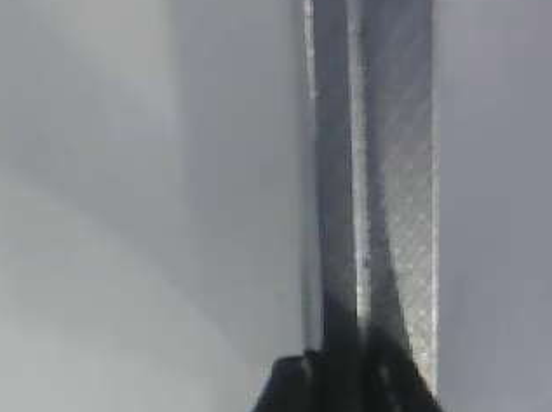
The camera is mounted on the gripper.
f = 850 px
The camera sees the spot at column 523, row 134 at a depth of 16.0 centimetres.
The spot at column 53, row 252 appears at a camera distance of 15.7 centimetres.
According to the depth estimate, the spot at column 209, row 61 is 14.6 centimetres from the camera.
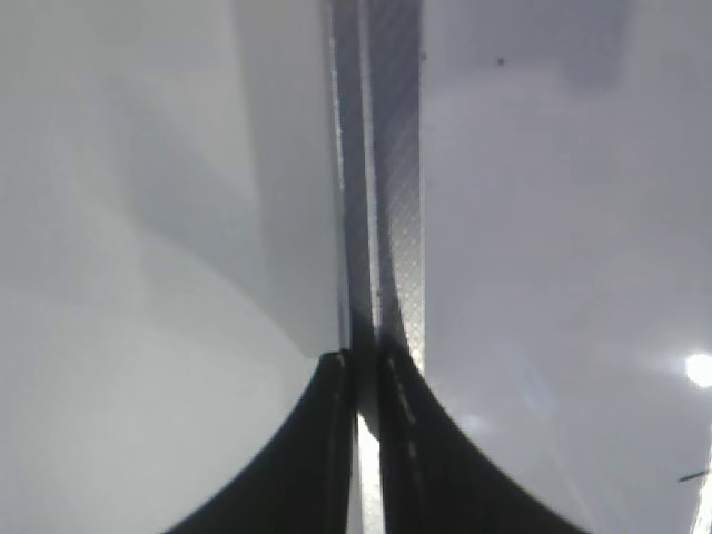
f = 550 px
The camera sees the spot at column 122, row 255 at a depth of 15.0 centimetres.
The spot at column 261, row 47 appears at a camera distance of 13.5 centimetres.
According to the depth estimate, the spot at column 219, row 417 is 17.3 centimetres from the camera.
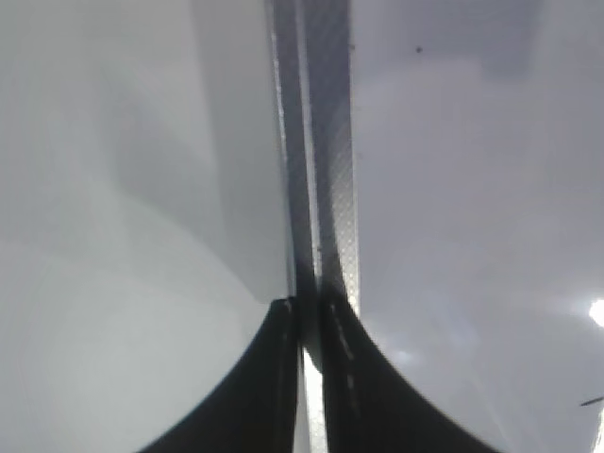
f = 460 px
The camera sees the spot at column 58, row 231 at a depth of 15.1 centimetres.
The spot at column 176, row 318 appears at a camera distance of 16.7 centimetres.
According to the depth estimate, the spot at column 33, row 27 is 12.8 centimetres from the camera.
